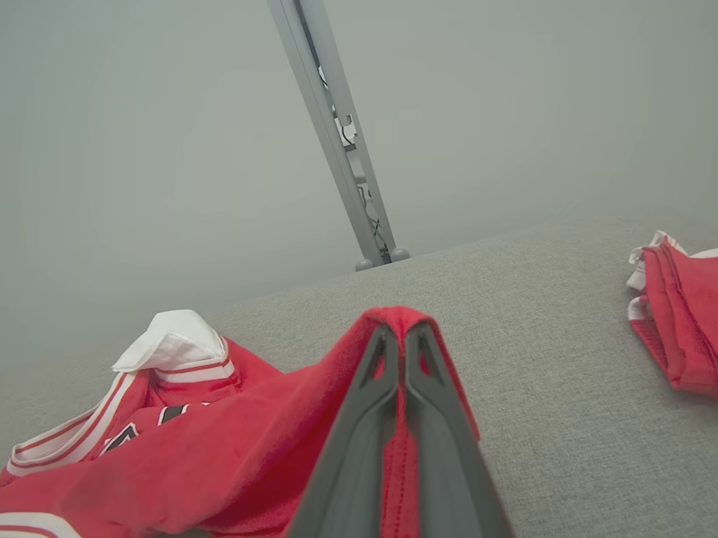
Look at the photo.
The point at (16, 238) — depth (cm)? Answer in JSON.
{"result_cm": 74.4}

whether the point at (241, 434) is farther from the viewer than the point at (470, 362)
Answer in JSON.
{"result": false}

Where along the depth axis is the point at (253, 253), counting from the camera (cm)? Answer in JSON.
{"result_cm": 75.5}

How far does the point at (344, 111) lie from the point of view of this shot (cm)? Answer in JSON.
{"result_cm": 64.2}

